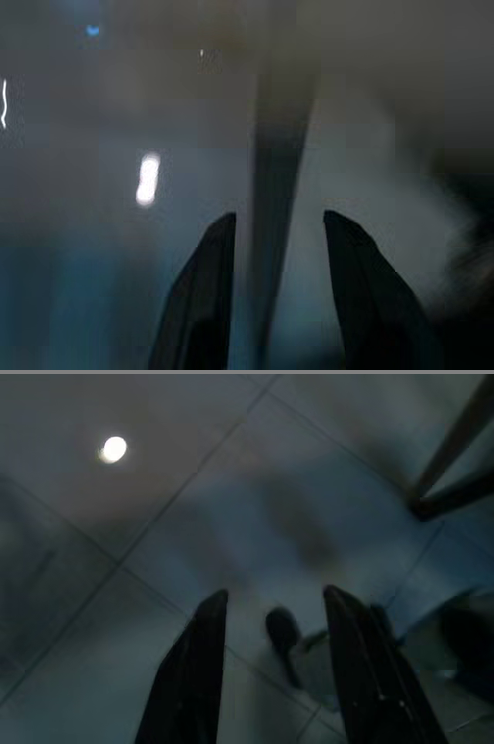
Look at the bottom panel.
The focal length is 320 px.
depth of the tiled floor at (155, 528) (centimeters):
72.6
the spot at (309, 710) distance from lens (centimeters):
69.1
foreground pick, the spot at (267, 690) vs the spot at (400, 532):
spot at (267, 690)
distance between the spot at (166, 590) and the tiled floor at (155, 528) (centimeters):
14.4
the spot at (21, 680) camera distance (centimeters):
66.8
